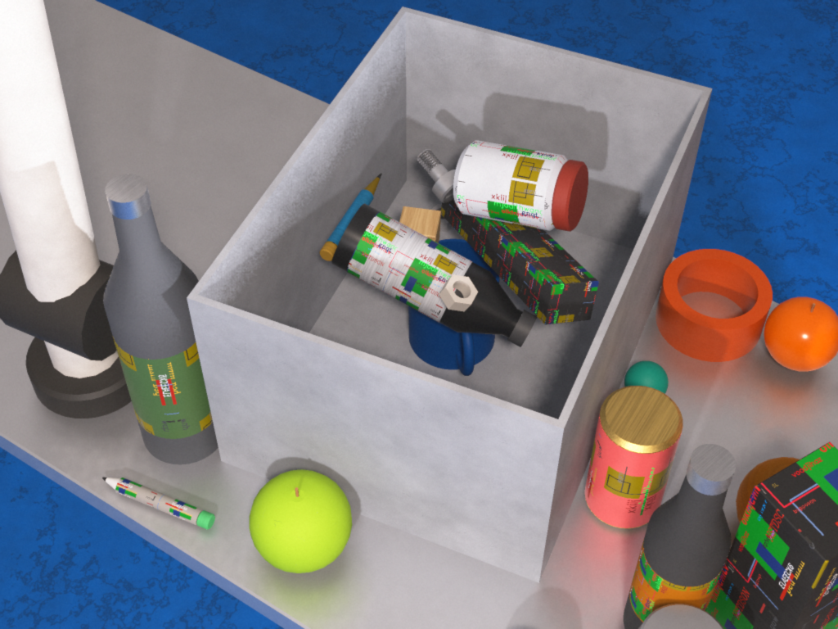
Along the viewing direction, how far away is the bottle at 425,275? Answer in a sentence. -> The bottle at 425,275 lies at roughly 1.035 meters from the camera.
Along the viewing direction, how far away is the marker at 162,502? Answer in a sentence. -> The marker at 162,502 lies at roughly 1.054 meters from the camera.
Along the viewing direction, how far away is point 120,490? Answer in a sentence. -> Point 120,490 lies at roughly 1.065 meters from the camera.
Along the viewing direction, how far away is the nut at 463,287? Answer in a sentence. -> The nut at 463,287 lies at roughly 1.026 meters from the camera.
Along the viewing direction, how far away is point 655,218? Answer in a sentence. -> Point 655,218 lies at roughly 0.988 meters from the camera.
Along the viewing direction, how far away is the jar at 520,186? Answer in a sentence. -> The jar at 520,186 lies at roughly 1.048 meters from the camera.
